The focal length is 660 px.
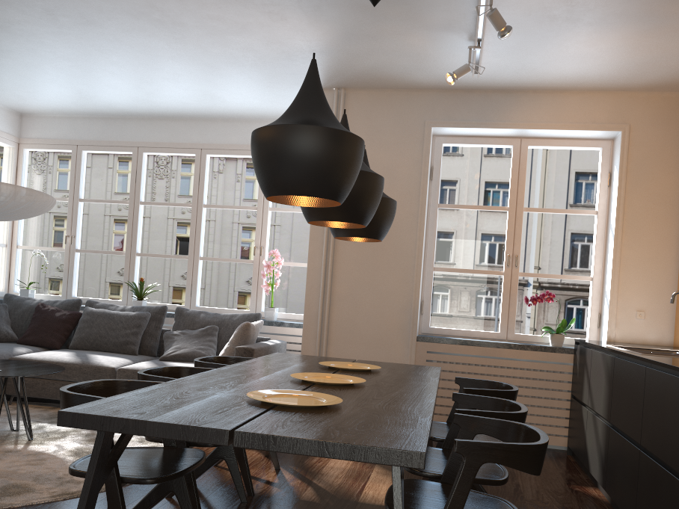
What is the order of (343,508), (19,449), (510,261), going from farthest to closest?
(510,261)
(19,449)
(343,508)

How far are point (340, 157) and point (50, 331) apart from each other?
460 centimetres

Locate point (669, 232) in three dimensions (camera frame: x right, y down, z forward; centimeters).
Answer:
(247, -16, 504)

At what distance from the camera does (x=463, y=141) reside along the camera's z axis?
18.3ft

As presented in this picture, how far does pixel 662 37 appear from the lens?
13.6ft

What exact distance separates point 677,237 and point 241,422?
422 centimetres

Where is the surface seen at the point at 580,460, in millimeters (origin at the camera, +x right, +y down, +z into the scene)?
(1652, 1414, 4484)

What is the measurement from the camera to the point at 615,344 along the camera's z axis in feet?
15.1

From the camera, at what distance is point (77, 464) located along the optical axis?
2.38 metres

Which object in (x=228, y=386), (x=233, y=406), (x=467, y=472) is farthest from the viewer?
(x=228, y=386)

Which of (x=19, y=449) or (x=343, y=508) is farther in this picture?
(x=19, y=449)

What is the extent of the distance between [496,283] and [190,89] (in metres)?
50.8

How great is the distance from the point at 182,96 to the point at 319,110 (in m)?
4.07

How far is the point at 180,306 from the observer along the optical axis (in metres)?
6.64

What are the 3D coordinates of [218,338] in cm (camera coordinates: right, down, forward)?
(-107, 75, 579)

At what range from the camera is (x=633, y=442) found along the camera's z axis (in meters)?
3.35

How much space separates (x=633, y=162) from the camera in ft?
16.8

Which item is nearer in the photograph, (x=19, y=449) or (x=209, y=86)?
(x=19, y=449)

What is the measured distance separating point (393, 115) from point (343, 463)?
9.18ft

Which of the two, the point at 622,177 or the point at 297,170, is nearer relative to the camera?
the point at 297,170

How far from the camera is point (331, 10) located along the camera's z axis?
4074mm

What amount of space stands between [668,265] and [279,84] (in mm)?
3358

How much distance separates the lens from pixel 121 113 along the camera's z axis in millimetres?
6819
